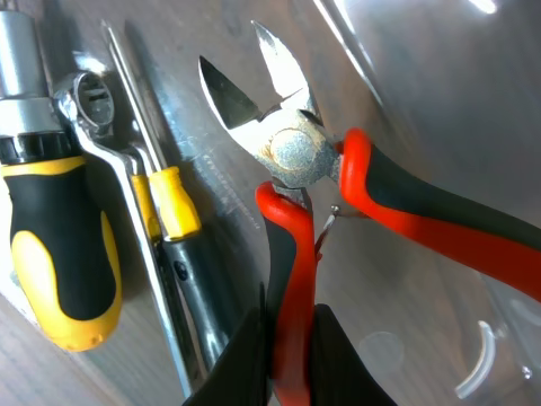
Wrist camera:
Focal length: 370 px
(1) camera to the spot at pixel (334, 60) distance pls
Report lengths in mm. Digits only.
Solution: 130
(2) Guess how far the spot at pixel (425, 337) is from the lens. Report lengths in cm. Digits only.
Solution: 16.1
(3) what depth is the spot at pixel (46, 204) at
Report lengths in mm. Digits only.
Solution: 115
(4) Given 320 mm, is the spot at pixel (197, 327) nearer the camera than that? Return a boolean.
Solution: true
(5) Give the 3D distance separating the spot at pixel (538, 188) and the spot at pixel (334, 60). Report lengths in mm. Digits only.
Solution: 100
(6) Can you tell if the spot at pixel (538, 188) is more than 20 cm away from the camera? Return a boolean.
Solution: false
